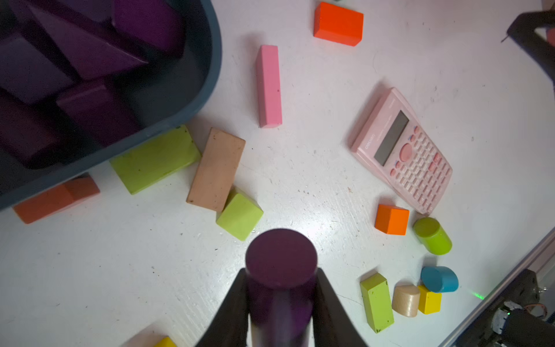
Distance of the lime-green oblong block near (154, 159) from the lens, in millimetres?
roughly 152 mm
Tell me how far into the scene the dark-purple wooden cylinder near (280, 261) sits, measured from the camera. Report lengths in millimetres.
roughly 72 mm
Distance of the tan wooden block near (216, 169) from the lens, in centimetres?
roughly 15.2 cm
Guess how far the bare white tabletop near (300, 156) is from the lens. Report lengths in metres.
roughly 0.202 m
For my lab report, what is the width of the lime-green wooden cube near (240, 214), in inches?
roughly 1.2 in
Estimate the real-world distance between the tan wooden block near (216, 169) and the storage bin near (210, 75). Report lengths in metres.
roughly 0.065 m
